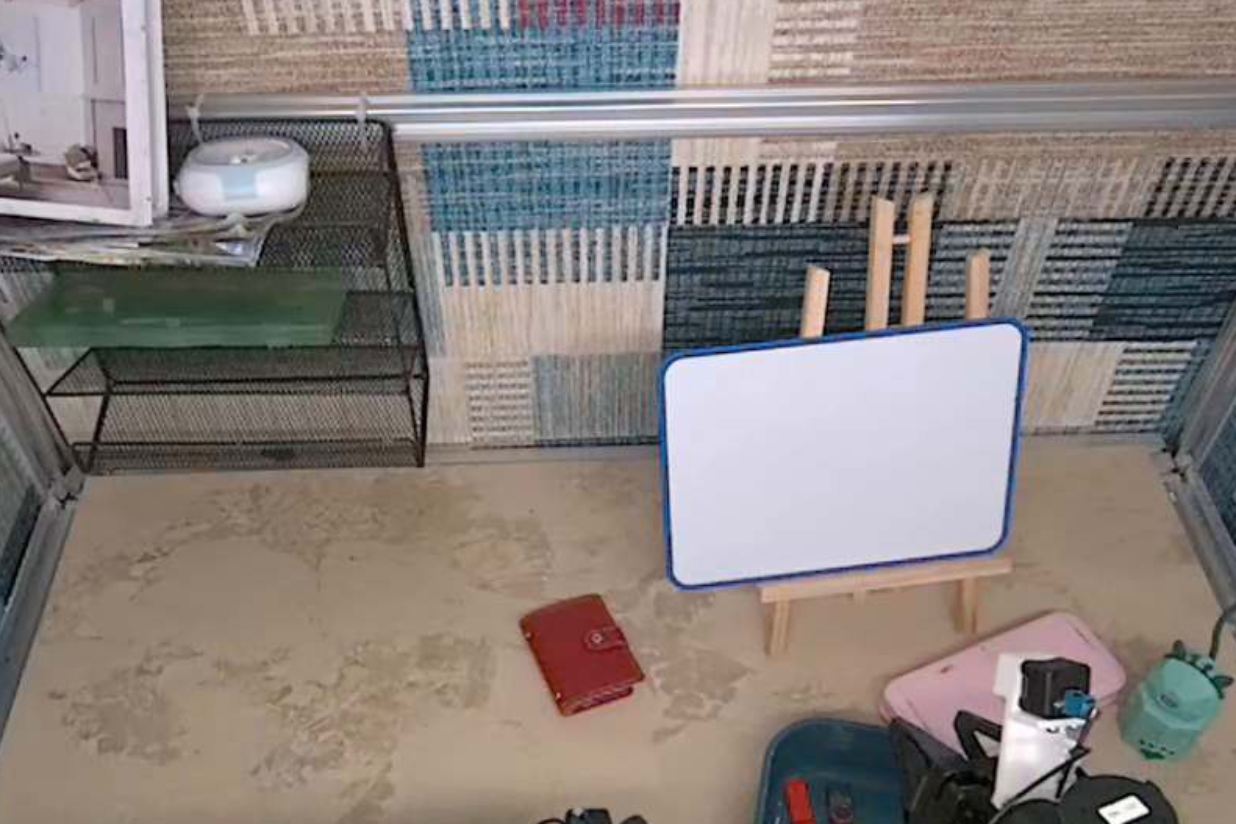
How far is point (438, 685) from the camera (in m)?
1.058
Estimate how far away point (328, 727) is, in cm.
102.7
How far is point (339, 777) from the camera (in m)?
1.000
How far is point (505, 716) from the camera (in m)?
1.041
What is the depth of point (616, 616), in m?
1.099
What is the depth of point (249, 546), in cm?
116.4
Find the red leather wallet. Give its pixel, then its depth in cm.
(589, 666), 105.8 cm
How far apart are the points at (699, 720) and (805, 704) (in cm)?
9.5
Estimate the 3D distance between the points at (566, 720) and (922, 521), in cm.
35.2
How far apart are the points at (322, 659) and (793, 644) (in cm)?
42.8
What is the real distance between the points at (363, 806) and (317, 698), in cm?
11.6
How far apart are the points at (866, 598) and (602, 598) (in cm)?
24.1
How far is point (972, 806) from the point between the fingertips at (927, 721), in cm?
10.7
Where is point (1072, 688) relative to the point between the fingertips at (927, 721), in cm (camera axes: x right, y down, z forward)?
4.5, -3.6, -13.1
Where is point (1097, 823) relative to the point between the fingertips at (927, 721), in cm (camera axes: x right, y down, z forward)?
2.8, 2.5, -20.1
